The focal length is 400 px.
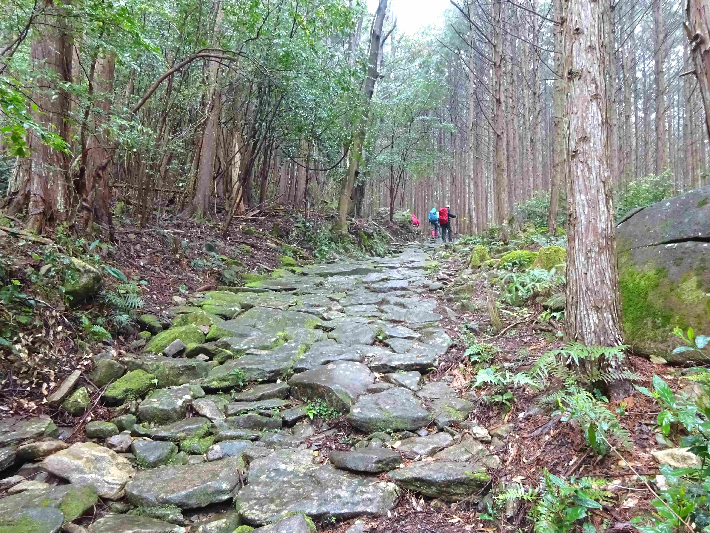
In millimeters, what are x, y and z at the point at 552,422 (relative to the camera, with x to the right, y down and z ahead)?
(1351, 1064, 2722)

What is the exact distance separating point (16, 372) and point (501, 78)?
12.8 metres

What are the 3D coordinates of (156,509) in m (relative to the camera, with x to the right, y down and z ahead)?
(-1.22, 1.49, 2.45)

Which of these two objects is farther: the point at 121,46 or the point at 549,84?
the point at 549,84

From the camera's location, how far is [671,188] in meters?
12.7

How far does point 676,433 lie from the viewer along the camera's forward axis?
2.28 metres

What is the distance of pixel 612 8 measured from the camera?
26.9 feet

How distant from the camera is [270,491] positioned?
2.55 metres

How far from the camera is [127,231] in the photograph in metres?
7.34

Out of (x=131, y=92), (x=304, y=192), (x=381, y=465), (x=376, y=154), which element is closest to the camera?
(x=381, y=465)

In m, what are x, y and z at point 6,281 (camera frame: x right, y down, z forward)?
(-3.39, 0.15, 3.87)

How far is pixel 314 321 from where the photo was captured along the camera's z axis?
5.79m

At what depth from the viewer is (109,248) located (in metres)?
6.20

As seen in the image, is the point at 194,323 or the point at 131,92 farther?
the point at 131,92

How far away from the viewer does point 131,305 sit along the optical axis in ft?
16.2

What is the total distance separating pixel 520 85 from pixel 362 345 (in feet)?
80.1

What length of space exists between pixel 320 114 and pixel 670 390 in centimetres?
1073

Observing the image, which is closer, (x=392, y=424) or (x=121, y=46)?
(x=392, y=424)

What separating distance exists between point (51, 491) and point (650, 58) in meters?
33.2

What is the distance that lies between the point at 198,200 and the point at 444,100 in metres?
21.6

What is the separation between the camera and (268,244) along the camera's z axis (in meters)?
11.1

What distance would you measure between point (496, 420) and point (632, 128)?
121 feet

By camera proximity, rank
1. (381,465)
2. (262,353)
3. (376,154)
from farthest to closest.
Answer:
(376,154) > (262,353) > (381,465)
